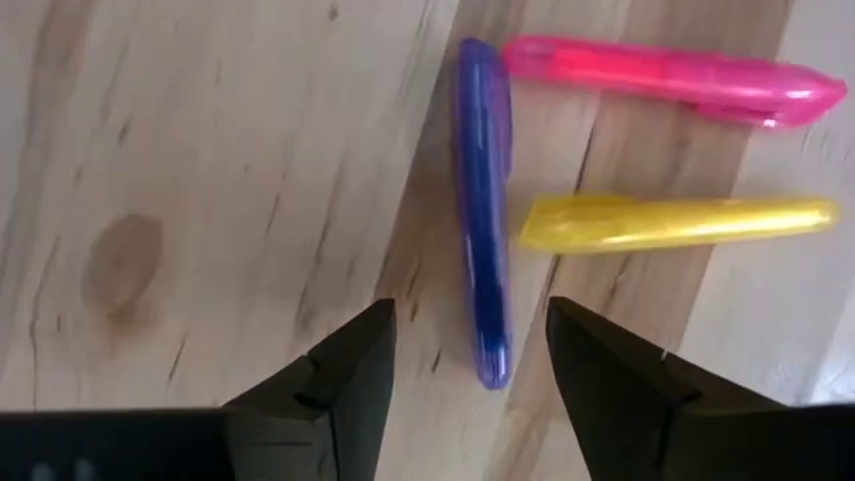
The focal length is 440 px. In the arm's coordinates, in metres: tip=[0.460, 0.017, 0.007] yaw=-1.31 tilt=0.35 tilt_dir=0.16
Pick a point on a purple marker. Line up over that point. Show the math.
Purple marker: pixel (484, 202)
Where the gripper would land: (474, 313)
Offset right in the image ≈ 0.001 m
Offset up in the image ≈ 0.029 m
Image right, in the arm's axes = (cos(yaw), sin(yaw)) = (cos(-1.31), sin(-1.31)) = (0.258, -0.966)
Image up, in the arm's axes = (-sin(yaw), cos(yaw)) = (0.966, 0.258)
Move = offset right × image right + offset up × image up = 0.001 × (0.258, -0.966) + 0.029 × (0.966, 0.258) = (0.028, 0.007) m
Goal = tip + move = (0.460, 0.017) + (0.028, 0.007) = (0.488, 0.024) m
Distance to move = √(0.028² + 0.007²) = 0.029 m
Lined up to begin with (within 0.02 m)? 0.029 ≥ 0.02, so no
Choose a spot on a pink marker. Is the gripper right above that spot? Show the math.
Pink marker: pixel (668, 76)
Where the gripper would land: (474, 313)
Offset right in the image ≈ 0.050 m
Offset up in the image ≈ 0.062 m
Image right, in the arm's axes = (cos(yaw), sin(yaw)) = (cos(-1.31), sin(-1.31)) = (0.258, -0.966)
Image up, in the arm's axes = (-sin(yaw), cos(yaw)) = (0.966, 0.258)
Move = offset right × image right + offset up × image up = 0.050 × (0.258, -0.966) + 0.062 × (0.966, 0.258) = (0.073, -0.032) m
Goal = tip + move = (0.460, 0.017) + (0.073, -0.032) = (0.533, -0.015) m
Distance to move = √(0.073² + (-0.032)²) = 0.080 m
Lined up (within 0.02 m)? 0.080 ≥ 0.02, so no
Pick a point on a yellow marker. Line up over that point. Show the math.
Yellow marker: pixel (675, 222)
Where the gripper would land: (474, 313)
Offset right in the image ≈ 0.053 m
Offset up in the image ≈ 0.024 m
Image right, in the arm's axes = (cos(yaw), sin(yaw)) = (cos(-1.31), sin(-1.31)) = (0.258, -0.966)
Image up, in the arm's axes = (-sin(yaw), cos(yaw)) = (0.966, 0.258)
Move = offset right × image right + offset up × image up = 0.053 × (0.258, -0.966) + 0.024 × (0.966, 0.258) = (0.037, -0.045) m
Goal = tip + move = (0.460, 0.017) + (0.037, -0.045) = (0.497, -0.028) m
Distance to move = √(0.037² + (-0.045)²) = 0.058 m
Lined up to begin with (within 0.02 m)? 0.058 ≥ 0.02, so no
